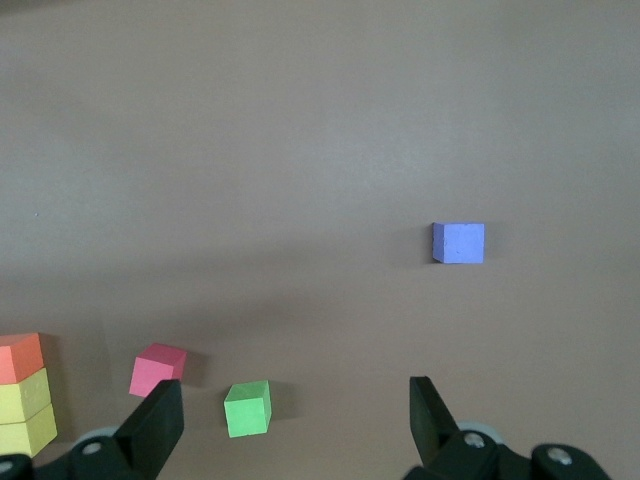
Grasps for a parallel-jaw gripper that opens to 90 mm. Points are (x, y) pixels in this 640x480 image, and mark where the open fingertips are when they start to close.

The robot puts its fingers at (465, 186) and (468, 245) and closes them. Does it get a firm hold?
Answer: No

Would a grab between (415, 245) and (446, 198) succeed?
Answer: No

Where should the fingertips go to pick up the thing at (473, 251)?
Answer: [[453, 216], [457, 267]]

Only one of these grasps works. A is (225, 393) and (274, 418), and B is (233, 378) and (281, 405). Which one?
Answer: A

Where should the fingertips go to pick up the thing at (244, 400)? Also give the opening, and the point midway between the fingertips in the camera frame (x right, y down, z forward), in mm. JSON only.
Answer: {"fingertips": [[222, 408], [277, 405]], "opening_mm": 90, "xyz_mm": [-116, 266, 618]}

